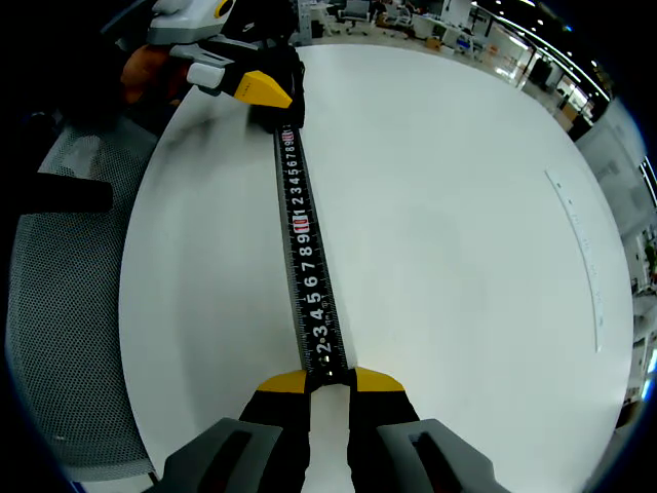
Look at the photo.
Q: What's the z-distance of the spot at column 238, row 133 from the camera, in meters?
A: The spot at column 238, row 133 sits about 0.192 m away.
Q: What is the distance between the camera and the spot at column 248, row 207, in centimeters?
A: It's 16.2 cm away.
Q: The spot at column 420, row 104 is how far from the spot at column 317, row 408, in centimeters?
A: It comes to 33.7 cm.
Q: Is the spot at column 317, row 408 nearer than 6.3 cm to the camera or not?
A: nope
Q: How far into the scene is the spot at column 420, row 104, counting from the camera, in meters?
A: It's roughly 0.209 m from the lens.
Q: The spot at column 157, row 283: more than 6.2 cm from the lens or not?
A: yep
